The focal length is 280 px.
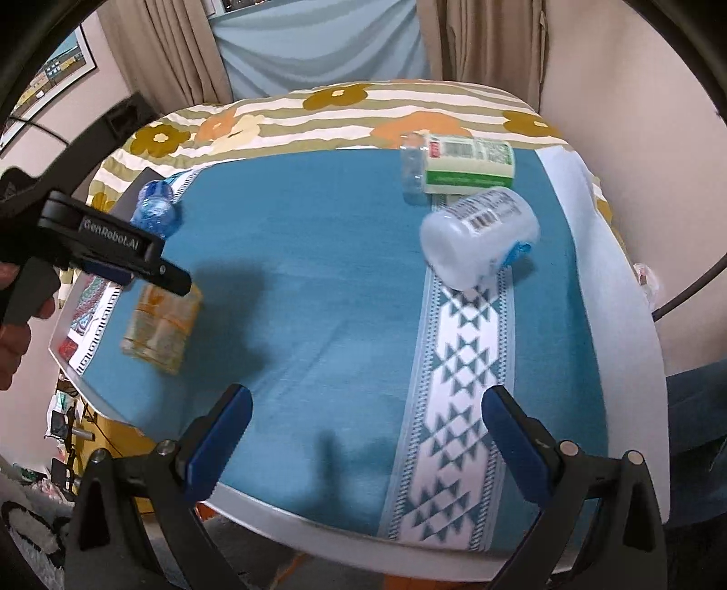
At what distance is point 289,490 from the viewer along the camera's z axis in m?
0.150

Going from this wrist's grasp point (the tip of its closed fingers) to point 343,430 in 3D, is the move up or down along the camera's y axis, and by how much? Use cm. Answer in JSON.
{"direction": "down", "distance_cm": 4.2}

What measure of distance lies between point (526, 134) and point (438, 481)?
0.843 m

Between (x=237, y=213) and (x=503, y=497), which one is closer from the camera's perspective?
(x=503, y=497)

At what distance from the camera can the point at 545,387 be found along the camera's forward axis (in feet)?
0.516

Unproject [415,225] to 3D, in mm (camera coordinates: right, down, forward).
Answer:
(45, -74, 240)

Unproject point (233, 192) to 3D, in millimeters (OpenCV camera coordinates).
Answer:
(-174, -153, 318)

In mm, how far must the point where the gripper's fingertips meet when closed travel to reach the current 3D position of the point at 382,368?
57

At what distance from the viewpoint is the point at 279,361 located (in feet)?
0.646

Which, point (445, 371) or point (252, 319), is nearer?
point (445, 371)

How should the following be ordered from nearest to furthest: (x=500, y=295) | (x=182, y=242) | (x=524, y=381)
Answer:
(x=524, y=381) → (x=500, y=295) → (x=182, y=242)

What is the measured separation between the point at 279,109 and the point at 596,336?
1.142 meters

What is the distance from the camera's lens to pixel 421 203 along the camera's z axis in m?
0.254

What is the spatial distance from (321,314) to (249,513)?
16.0 cm

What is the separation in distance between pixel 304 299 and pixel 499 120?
2.757ft

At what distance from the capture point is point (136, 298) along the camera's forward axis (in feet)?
0.846

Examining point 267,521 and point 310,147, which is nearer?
point 267,521

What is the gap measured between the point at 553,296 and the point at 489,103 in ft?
3.027

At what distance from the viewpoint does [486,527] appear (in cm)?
12.1

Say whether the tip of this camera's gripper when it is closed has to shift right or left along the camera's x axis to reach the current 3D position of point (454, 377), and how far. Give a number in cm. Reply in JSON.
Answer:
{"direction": "right", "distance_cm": 5.7}

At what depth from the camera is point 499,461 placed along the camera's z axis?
0.141m

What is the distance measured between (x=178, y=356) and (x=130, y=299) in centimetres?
15.8

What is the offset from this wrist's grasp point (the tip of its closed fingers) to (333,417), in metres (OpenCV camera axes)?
(-0.022, 0.035, 0.043)

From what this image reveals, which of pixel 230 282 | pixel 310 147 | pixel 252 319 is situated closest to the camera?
pixel 252 319

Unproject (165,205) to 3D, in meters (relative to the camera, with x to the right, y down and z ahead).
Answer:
(-0.259, -0.133, 0.277)

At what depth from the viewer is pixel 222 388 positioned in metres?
0.191

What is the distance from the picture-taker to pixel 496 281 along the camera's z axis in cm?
20.2
